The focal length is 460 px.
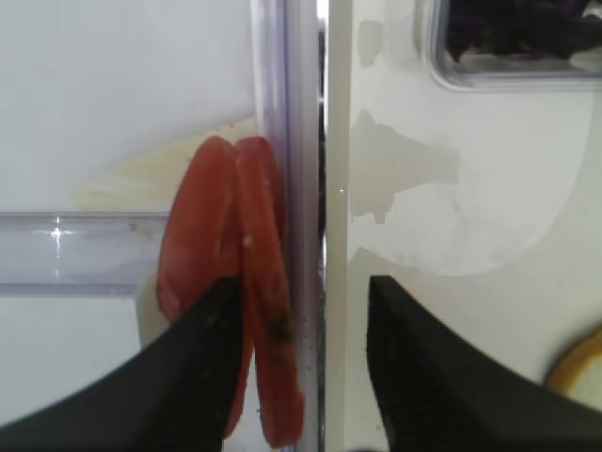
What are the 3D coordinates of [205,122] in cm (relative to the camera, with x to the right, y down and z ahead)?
(-3.4, -2.9, 16.4)

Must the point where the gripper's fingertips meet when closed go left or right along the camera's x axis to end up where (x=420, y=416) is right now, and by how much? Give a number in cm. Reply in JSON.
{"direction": "right", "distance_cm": 1.8}

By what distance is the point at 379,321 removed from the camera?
0.104 metres

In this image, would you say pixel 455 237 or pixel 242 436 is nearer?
pixel 455 237

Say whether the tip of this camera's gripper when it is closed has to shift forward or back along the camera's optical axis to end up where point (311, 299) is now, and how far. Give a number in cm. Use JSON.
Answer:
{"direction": "forward", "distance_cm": 6.1}

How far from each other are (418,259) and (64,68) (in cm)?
14.4

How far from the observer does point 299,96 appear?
159 millimetres

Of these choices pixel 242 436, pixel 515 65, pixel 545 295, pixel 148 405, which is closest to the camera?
pixel 148 405

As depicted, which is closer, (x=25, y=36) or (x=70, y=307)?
(x=25, y=36)

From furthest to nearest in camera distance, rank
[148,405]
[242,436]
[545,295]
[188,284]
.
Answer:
[242,436]
[545,295]
[188,284]
[148,405]

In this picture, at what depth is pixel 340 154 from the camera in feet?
0.540

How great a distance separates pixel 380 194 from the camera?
0.551ft

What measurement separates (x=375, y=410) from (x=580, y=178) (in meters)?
0.122

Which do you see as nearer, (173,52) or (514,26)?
(514,26)

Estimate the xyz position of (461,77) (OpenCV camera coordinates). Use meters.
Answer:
(0.053, -0.042, 0.154)

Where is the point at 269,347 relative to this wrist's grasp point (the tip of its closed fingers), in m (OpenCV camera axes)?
(-0.010, 0.010, 0.002)

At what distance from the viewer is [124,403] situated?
6.4cm

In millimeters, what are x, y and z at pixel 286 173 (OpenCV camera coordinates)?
(-6, -11, 168)

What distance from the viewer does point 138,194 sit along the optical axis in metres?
0.174

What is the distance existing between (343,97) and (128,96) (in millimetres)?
76

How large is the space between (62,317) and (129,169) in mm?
72

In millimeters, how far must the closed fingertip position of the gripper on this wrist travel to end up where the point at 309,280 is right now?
59

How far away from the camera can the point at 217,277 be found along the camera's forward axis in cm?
11.8

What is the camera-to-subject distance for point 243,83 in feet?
0.523

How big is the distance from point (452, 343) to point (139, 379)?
0.054 metres

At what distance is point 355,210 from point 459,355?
0.095 metres

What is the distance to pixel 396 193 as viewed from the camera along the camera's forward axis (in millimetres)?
168
